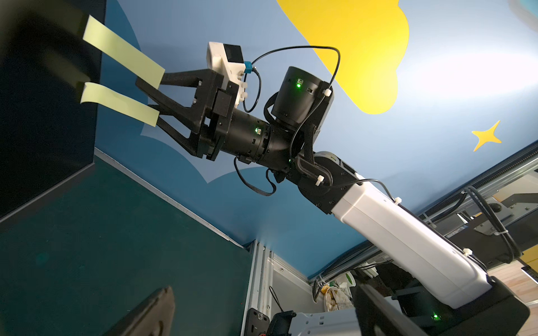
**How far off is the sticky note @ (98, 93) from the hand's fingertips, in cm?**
around 22.6 centimetres

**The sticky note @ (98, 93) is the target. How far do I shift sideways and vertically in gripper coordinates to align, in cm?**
left by 16.2 centimetres, up by 7.8 centimetres

